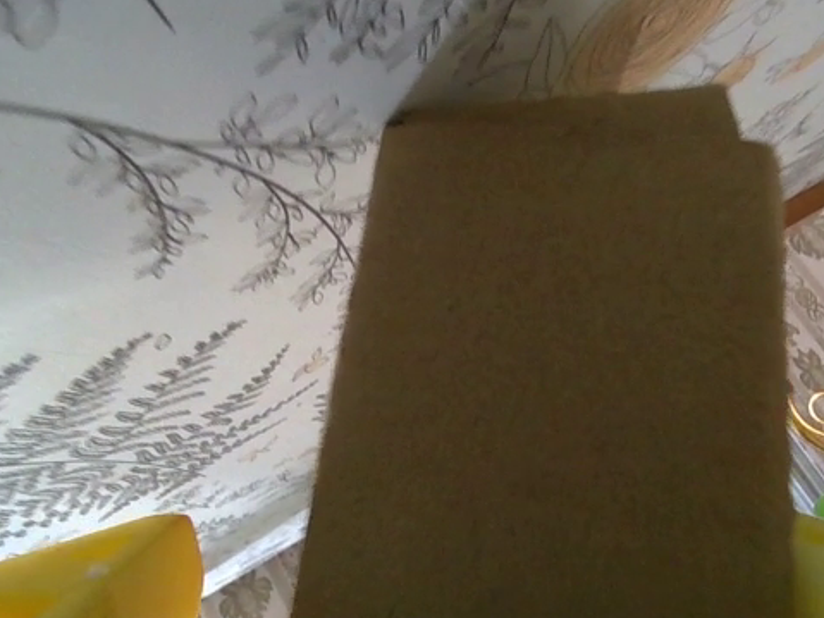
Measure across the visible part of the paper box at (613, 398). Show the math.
Real size ≈ 4.9 cm
Edges: (332, 398), (785, 398)
Size in the image = 785 - 332 = 453 px
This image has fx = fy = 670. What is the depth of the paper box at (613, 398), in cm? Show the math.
Depth = focal length · real size / size in the image = 670 · 4.9 / 453 = 7.2 cm
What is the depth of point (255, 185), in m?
0.09
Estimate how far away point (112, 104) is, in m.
0.06
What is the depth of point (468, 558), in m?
0.07
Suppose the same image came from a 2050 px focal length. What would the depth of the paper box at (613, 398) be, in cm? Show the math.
Depth = focal length · real size / size in the image = 2050 · 4.9 / 453 = 22.2 cm
